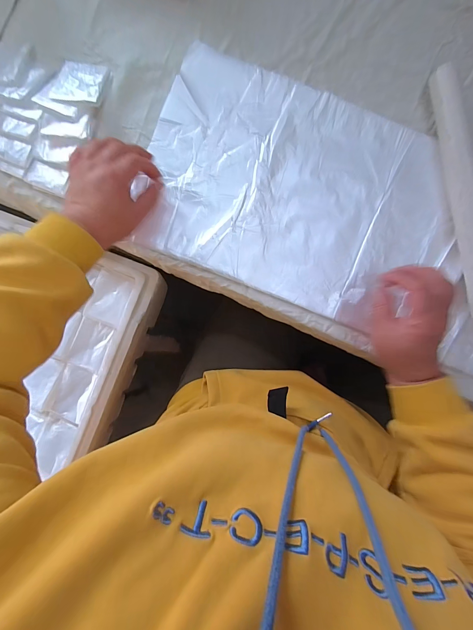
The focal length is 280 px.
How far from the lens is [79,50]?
42.0 cm

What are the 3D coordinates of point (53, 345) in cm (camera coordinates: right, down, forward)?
(-20.1, 3.3, 31.4)

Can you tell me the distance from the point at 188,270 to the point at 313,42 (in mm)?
394

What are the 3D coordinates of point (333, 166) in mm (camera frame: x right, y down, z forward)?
(141, -216, 413)

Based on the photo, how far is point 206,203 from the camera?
1.333 ft

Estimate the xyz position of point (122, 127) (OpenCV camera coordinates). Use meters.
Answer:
(-0.165, -0.271, 0.411)

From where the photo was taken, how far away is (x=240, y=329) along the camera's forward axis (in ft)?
1.77

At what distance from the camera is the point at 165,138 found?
40.8 cm

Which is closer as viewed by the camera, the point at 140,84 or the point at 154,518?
the point at 154,518

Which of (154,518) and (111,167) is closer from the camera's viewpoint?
(154,518)

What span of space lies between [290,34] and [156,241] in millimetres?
374

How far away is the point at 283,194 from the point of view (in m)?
0.41

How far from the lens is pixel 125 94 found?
16.21 inches

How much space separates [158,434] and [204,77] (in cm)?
48.1

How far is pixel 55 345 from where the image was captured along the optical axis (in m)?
0.32

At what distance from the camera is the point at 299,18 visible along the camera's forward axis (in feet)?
1.41

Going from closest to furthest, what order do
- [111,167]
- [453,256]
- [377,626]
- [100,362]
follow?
[377,626]
[111,167]
[453,256]
[100,362]

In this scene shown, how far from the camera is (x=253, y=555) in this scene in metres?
0.17

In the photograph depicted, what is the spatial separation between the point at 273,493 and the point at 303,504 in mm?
22

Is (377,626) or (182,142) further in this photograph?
(182,142)

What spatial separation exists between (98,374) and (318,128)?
1.678 ft

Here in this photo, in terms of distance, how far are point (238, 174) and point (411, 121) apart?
26.9 cm

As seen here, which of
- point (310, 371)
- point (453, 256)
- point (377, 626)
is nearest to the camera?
point (377, 626)
